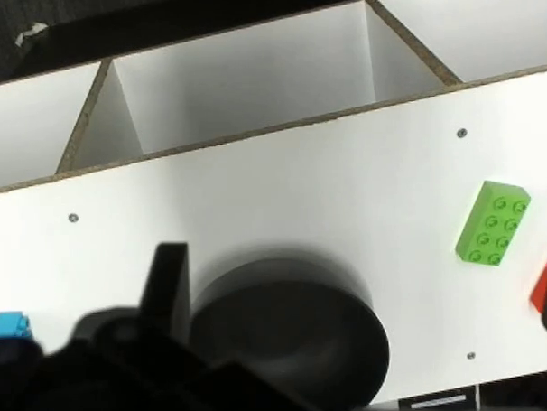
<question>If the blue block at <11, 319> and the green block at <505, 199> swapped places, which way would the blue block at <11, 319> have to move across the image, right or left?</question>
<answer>right</answer>
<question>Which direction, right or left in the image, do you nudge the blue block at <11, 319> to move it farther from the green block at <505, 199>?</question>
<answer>left</answer>
